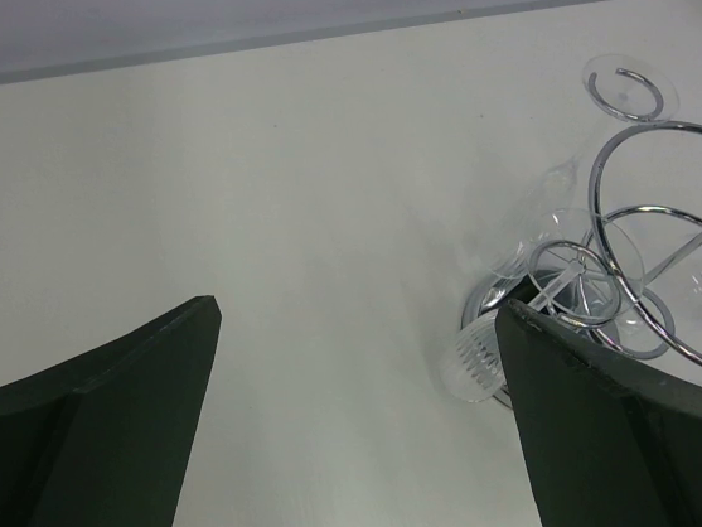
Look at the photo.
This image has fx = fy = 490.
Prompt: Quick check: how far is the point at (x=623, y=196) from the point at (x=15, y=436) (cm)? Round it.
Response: Looks like 61 centimetres.

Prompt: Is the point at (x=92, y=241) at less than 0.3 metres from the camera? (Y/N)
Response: N.

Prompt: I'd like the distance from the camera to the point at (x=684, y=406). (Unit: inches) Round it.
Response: Roughly 3 inches.

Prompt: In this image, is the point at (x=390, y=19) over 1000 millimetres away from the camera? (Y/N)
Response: N.

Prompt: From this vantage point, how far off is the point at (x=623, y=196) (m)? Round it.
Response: Maybe 0.55 metres.

